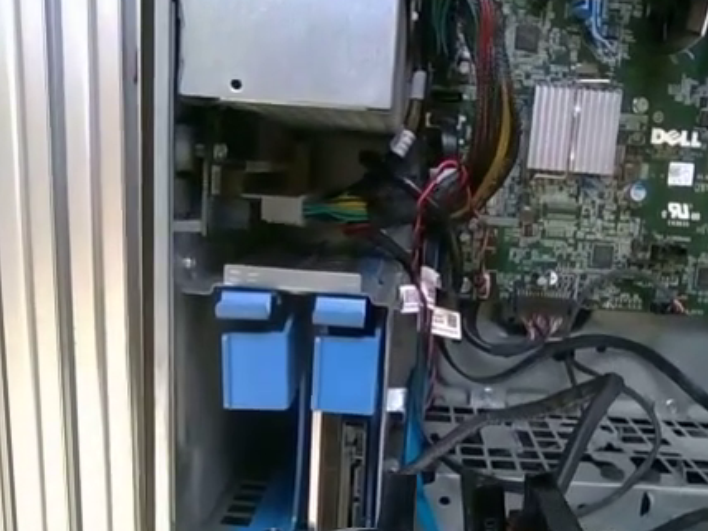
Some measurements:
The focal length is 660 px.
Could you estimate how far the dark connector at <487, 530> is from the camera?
6.0 in
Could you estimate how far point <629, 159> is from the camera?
12.8 in
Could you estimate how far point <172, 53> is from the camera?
7.6 in
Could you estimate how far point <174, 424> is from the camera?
8.3 in
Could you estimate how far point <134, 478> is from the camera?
15.1 in
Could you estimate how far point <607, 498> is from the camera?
10.6 in
